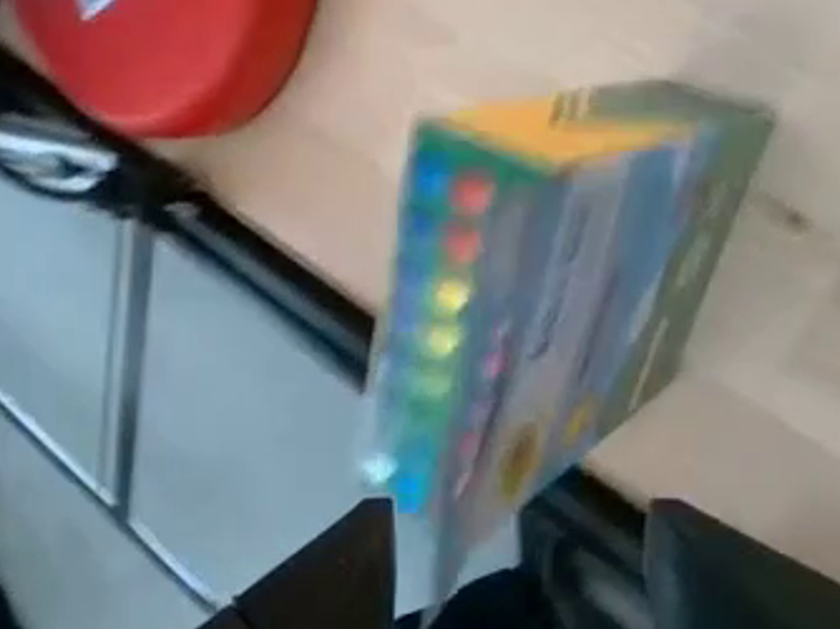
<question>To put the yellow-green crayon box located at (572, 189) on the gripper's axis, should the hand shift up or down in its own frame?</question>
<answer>up</answer>
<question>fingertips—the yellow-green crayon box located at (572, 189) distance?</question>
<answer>roughly 1.9 in</answer>
